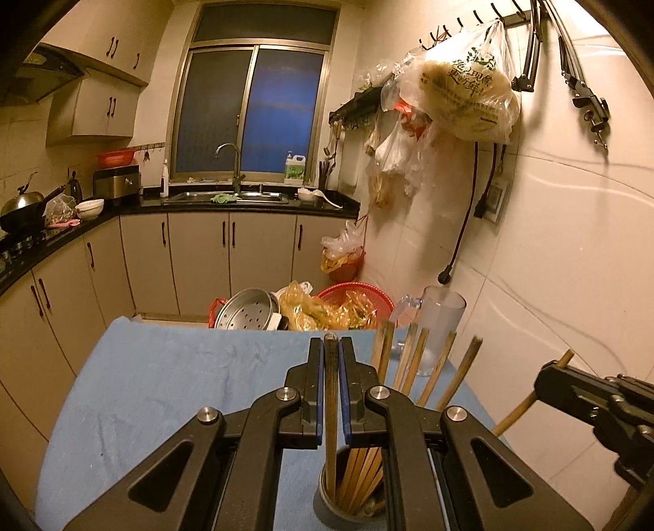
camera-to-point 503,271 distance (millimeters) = 448
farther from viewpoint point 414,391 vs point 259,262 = point 259,262
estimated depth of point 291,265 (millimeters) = 1431
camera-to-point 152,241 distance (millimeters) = 1179
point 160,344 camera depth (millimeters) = 373
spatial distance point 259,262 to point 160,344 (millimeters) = 1037
